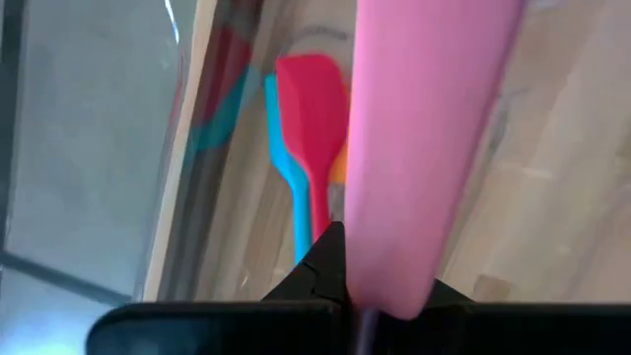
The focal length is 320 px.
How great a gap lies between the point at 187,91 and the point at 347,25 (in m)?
0.106

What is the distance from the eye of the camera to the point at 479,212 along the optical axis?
0.202 m

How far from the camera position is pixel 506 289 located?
0.209 meters

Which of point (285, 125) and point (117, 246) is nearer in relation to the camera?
point (285, 125)

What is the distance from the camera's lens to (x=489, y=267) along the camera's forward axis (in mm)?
208

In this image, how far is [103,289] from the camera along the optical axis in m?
0.250

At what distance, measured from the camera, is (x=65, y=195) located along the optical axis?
241mm

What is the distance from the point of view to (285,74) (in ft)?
0.606

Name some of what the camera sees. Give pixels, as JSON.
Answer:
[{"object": "pink utensil", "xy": [424, 128]}]

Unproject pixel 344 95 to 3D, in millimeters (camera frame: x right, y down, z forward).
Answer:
(15, -50, 186)

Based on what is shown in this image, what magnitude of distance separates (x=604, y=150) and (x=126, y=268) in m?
0.333

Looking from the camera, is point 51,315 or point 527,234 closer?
point 527,234

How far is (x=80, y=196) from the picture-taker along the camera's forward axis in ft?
0.784

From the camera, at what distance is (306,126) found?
0.189m

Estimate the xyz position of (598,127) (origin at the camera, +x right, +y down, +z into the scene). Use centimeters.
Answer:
(16.5, -3.1, 18.6)

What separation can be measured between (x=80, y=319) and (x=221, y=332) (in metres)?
0.306

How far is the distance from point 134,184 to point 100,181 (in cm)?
2.9
